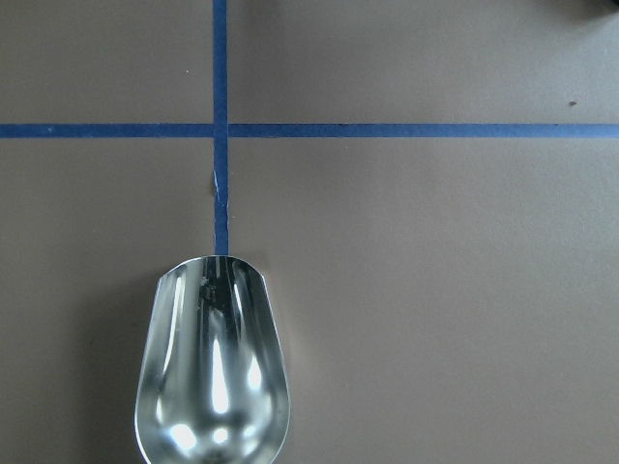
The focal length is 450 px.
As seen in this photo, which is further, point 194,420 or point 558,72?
point 558,72

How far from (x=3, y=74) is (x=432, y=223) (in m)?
0.322

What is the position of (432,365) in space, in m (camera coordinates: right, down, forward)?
(0.090, 0.100, 0.330)

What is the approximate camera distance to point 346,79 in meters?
0.323

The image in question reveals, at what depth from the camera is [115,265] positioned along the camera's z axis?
31.8cm

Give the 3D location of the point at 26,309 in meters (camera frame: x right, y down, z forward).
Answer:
(-0.201, 0.056, 0.315)

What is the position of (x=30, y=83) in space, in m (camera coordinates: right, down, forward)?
(-0.196, -0.103, 0.312)

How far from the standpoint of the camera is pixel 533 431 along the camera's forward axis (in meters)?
0.335

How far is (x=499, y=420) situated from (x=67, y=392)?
1.036 feet

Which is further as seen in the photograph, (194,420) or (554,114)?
(554,114)

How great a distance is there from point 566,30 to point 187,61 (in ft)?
0.915

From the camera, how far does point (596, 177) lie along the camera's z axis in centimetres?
33.4

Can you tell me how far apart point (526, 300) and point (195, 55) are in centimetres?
30.0

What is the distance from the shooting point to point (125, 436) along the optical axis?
12.60 inches

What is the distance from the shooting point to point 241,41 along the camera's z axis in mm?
318

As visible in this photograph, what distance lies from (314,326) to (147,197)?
0.151 meters

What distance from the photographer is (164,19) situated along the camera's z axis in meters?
0.315

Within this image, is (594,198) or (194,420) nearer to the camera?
(194,420)

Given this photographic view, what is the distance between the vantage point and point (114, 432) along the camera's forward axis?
0.320m

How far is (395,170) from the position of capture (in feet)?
1.069

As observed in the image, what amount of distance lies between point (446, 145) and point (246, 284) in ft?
0.579
